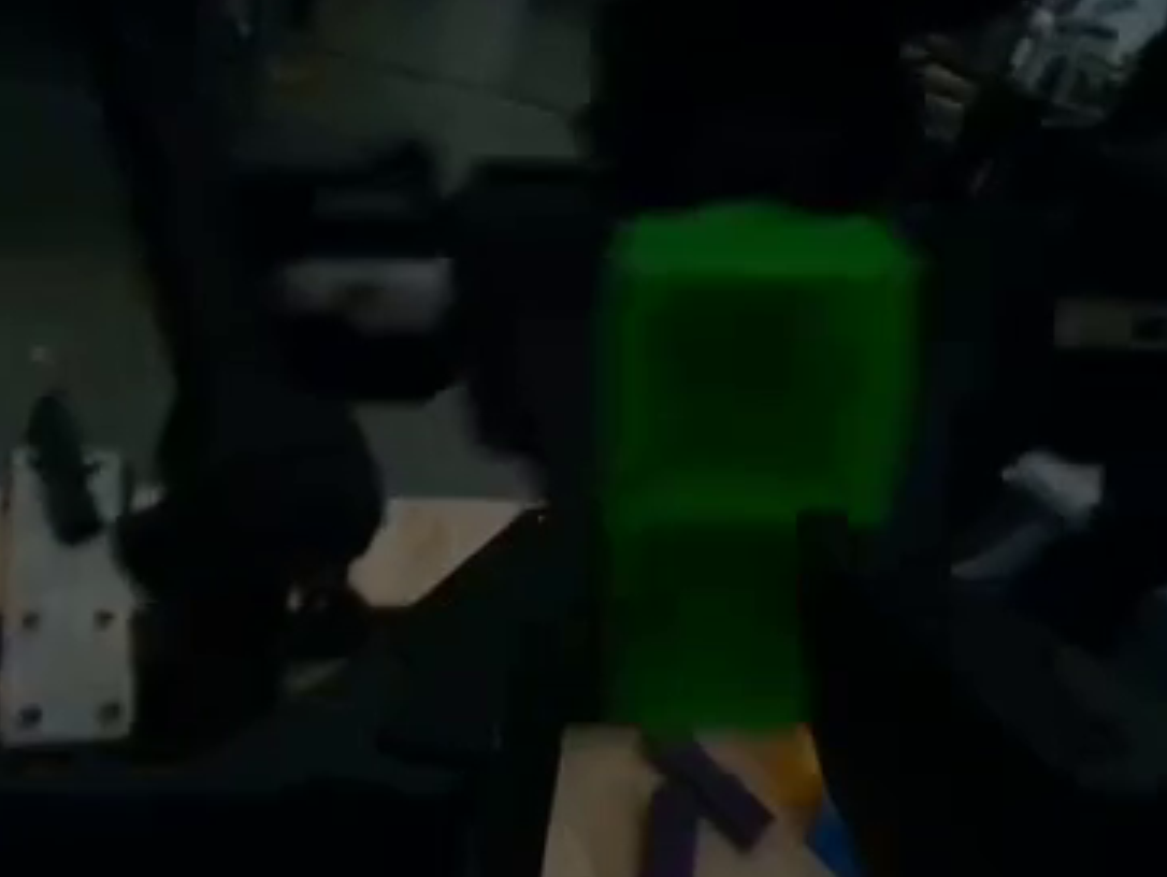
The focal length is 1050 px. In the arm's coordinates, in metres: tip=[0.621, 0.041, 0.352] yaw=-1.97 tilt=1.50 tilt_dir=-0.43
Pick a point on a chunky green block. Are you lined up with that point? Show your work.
Chunky green block: at (765, 291)
Spot straight below the gripper: (694, 565)
Gap right in the image ≈ -0.002 m
Gap up in the image ≈ 0.003 m
Image right, in the arm's axes = (cos(yaw), sin(yaw)) = (cos(-1.97), sin(-1.97)) = (-0.389, -0.921)
Image up, in the arm's axes = (-sin(yaw), cos(yaw)) = (0.921, -0.389)
Move = gap right · image right + gap up · image up = -0.002 · (-0.389, -0.921) + 0.003 · (0.921, -0.389) = (0.004, 0.001) m
New position = tip + move = (0.621, 0.041) + (0.004, 0.001) = (0.625, 0.042) m
Length of the move = √(0.004² + 0.001²) = 0.004 m
Lined up (within 0.02 m)? 0.004 < 0.02, so yes
